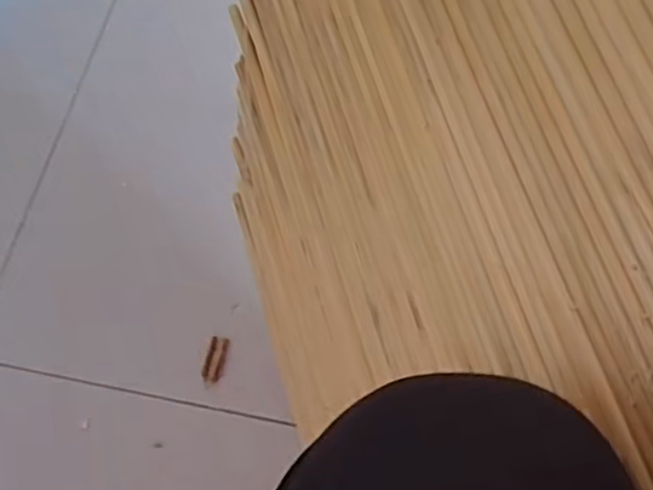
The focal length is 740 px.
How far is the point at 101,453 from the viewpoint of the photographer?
0.630 m

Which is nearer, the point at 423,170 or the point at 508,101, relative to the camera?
the point at 508,101

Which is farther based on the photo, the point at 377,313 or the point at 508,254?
the point at 377,313

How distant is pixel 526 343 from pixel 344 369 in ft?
0.651

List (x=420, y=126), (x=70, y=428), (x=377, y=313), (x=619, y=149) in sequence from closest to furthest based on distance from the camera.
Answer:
(x=619, y=149), (x=420, y=126), (x=377, y=313), (x=70, y=428)

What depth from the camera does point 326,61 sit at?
0.454m

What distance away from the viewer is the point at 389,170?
40.0 centimetres

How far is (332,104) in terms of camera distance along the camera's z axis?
0.453 metres

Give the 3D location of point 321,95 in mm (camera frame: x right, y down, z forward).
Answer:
(-3, -93, 465)

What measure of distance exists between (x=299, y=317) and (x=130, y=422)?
195 millimetres

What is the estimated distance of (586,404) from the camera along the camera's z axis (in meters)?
0.277

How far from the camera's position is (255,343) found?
0.662 meters

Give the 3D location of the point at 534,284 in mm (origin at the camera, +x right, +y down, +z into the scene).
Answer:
(84, 16, 295)

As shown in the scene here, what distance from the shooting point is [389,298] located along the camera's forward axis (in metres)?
0.423

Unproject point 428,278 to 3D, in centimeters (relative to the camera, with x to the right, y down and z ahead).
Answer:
(5.2, 1.7, 38.0)

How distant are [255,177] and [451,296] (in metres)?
0.282

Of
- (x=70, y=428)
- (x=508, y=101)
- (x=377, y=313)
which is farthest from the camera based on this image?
(x=70, y=428)

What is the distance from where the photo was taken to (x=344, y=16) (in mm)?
422

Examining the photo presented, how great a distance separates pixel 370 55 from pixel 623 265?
0.203 m

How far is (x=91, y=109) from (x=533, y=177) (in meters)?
0.577

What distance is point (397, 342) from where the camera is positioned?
0.419 m

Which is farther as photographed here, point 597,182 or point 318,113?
point 318,113

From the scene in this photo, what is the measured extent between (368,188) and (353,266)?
0.057 meters
